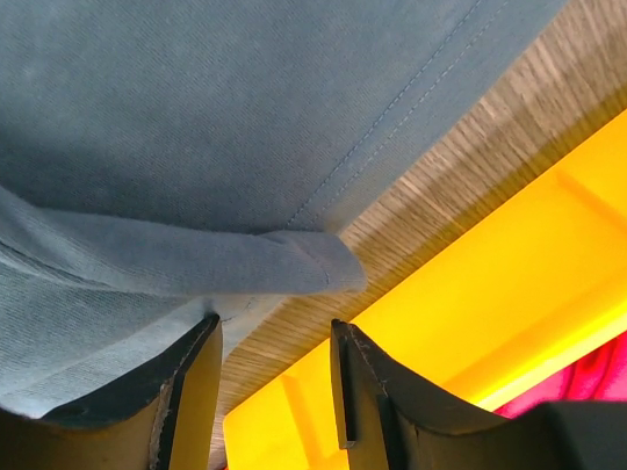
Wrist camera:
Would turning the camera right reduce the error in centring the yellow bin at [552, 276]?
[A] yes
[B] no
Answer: A
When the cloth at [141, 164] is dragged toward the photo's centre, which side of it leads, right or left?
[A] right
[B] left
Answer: A
